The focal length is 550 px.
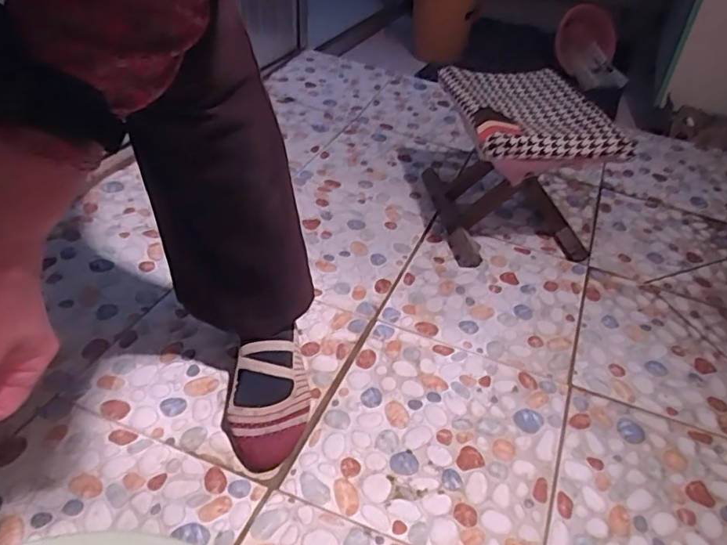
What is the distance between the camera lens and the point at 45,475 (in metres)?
0.65

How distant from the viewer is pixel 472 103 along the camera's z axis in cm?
91.8

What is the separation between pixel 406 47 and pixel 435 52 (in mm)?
263

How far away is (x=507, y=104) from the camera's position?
974 mm

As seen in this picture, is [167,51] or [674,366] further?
[674,366]

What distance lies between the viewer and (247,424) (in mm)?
672

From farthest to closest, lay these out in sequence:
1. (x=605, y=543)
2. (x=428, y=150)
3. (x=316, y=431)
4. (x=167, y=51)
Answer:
(x=428, y=150) > (x=316, y=431) > (x=605, y=543) > (x=167, y=51)

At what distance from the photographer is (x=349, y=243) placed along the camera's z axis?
102.0 cm

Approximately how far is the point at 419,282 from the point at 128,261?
0.48 m

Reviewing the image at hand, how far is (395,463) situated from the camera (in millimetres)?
686

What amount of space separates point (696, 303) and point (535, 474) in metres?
0.48

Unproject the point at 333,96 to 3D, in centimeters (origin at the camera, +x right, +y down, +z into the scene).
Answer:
(-7.9, -47.2, 148.6)

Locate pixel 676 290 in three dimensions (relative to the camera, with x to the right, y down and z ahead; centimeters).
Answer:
(56.4, 3.2, 95.2)

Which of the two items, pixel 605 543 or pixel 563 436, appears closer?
pixel 605 543

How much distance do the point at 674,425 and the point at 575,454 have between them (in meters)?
0.16

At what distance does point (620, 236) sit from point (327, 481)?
784mm

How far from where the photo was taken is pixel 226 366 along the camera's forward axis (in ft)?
2.57

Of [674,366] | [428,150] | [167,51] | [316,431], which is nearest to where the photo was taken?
[167,51]

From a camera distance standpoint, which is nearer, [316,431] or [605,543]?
[605,543]

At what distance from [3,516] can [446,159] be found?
1051 mm

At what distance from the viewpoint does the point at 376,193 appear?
1.16 meters

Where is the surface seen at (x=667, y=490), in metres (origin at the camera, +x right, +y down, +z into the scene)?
(0.383, 0.275, 0.668)

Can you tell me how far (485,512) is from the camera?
640 mm
